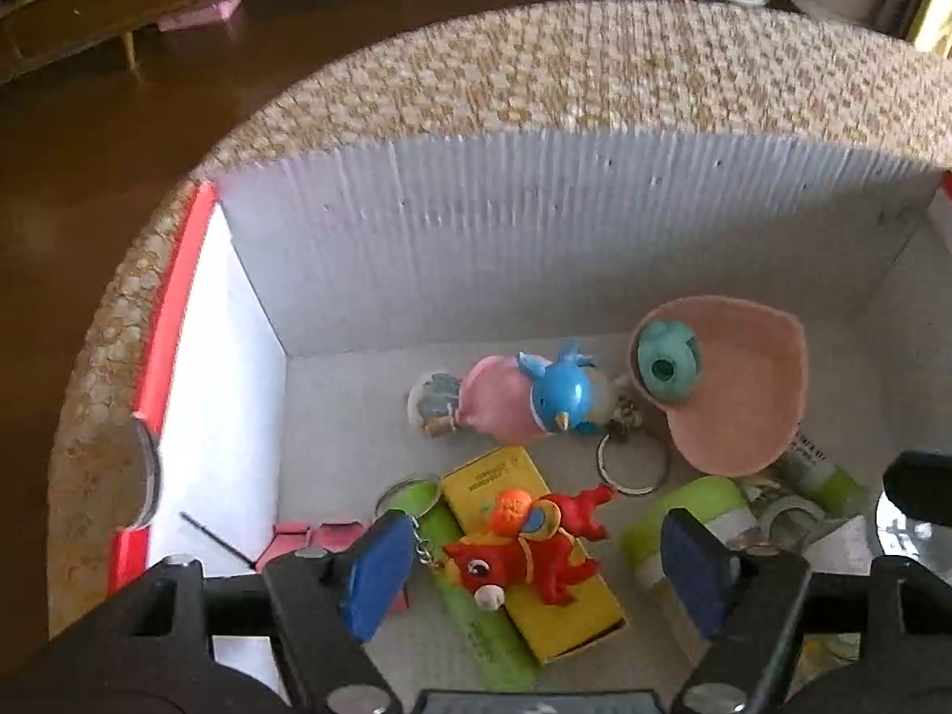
### What does the teal egg-shaped toy measure across?
24 millimeters

### Which of the teal egg-shaped toy and the yellow carton at pixel (555, 632) is the camera farther from?
the teal egg-shaped toy

